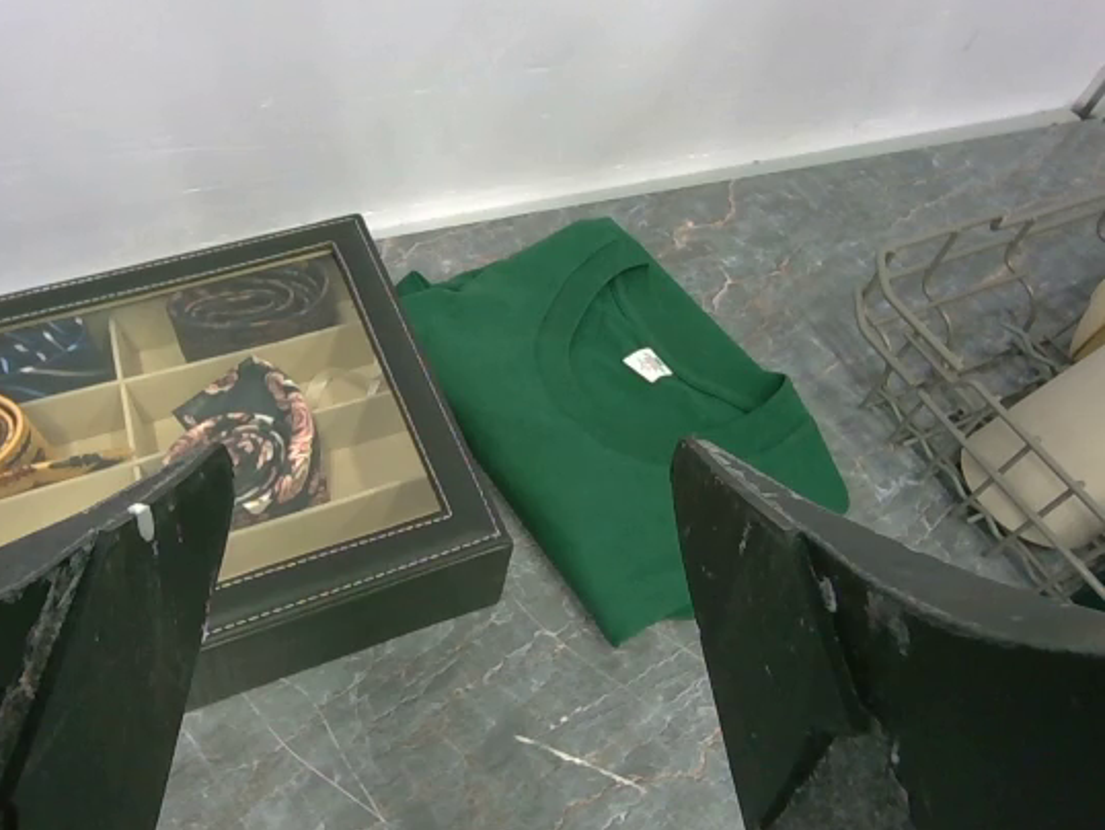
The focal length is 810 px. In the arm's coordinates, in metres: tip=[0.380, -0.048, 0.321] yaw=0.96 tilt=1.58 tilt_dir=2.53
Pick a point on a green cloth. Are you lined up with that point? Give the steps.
Green cloth: at (526, 337)
Spot straight below the gripper: (433, 812)
Gap right in the picture ≈ 0.057 m
Gap up in the picture ≈ 0.277 m
Picture right, in the arm's axes = (cos(yaw), sin(yaw)) = (cos(0.96), sin(0.96)) = (0.574, 0.819)
Picture up, in the arm's axes = (-sin(yaw), cos(yaw)) = (-0.819, 0.574)
Move = gap right × picture right + gap up × picture up = 0.057 × (0.574, 0.819) + 0.277 × (-0.819, 0.574) = (-0.194, 0.206) m
Goal = tip + move = (0.380, -0.048) + (-0.194, 0.206) = (0.186, 0.158) m
Length of the move = √((-0.194)² + 0.206²) = 0.283 m
Lined up (within 0.02 m)? 0.283 ≥ 0.02, so no
